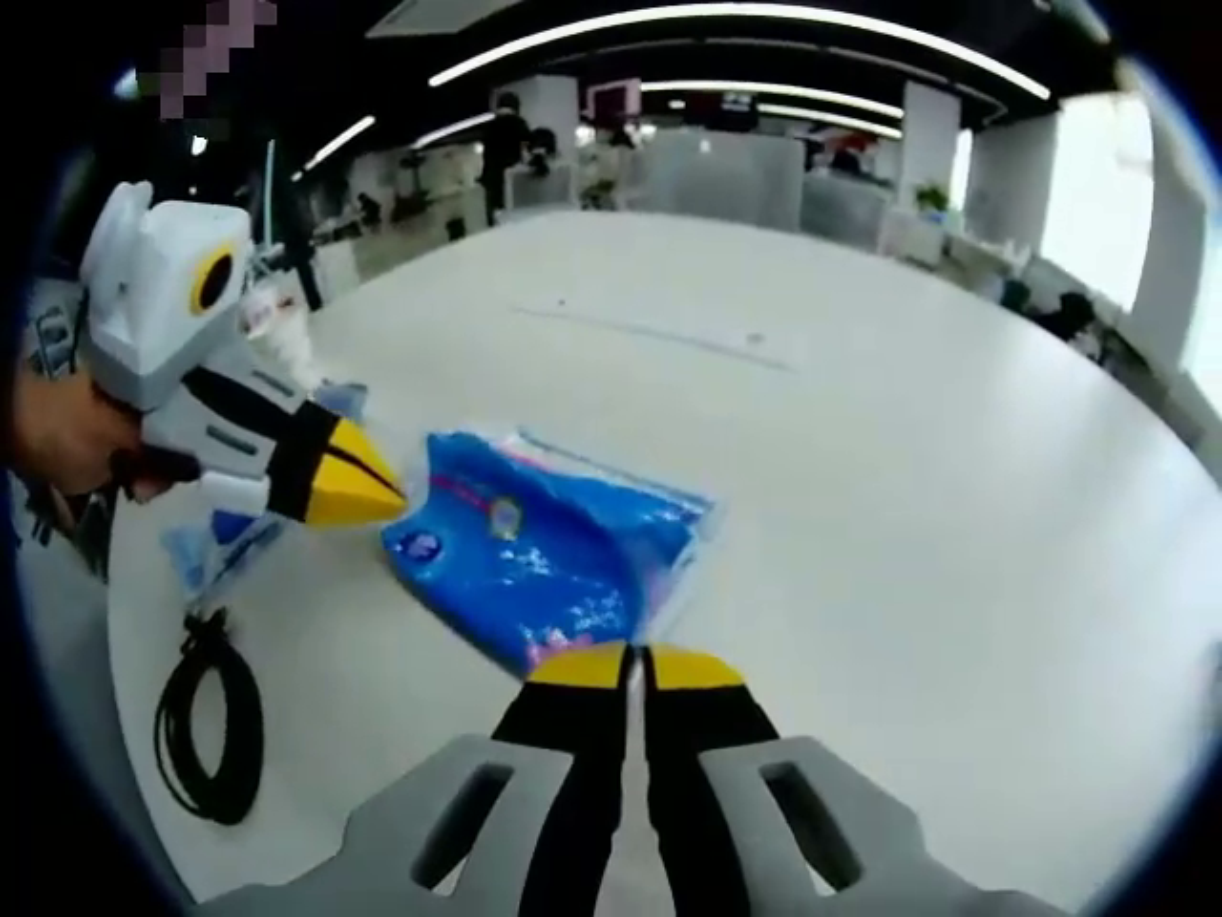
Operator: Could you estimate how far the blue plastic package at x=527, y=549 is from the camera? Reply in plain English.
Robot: Close to 0.161 meters.
